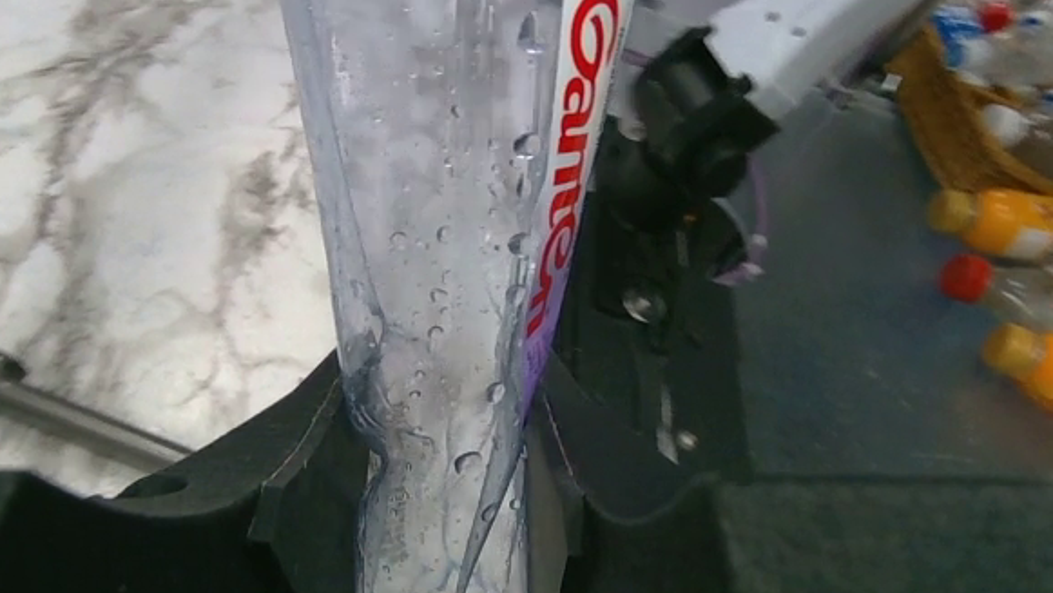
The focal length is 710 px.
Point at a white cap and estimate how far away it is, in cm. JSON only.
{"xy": [1006, 126], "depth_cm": 68.6}
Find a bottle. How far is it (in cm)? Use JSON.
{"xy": [459, 0], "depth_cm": 8.3}
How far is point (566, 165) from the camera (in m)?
0.094
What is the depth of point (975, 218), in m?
0.645
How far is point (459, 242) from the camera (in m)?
0.095
